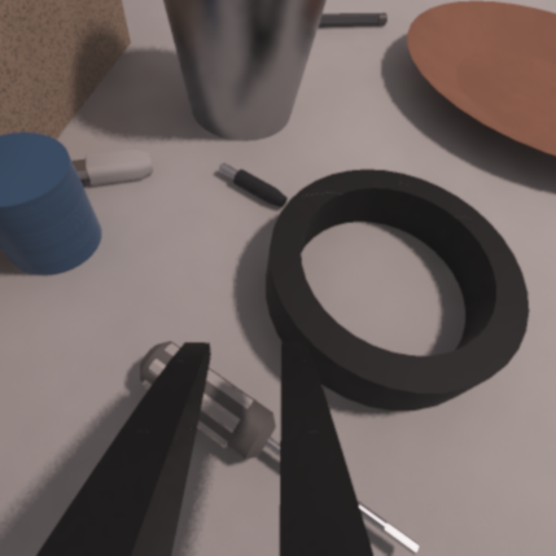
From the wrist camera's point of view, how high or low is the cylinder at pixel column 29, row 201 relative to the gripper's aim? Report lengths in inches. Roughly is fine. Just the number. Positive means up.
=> 1
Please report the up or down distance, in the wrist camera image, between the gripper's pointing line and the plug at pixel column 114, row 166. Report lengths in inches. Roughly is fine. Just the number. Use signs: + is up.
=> 1
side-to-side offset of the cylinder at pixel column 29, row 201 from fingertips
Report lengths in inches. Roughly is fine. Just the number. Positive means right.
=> -3
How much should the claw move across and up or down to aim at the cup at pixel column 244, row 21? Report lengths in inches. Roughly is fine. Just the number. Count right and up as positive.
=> (0, 3)
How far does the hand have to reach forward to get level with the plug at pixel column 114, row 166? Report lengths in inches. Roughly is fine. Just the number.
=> 4
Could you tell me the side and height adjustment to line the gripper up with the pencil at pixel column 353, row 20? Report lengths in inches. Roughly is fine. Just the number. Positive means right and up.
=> (3, 4)
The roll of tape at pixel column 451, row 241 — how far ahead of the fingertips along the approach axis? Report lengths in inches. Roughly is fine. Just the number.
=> 3
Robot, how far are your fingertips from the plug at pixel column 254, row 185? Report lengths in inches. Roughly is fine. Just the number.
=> 4
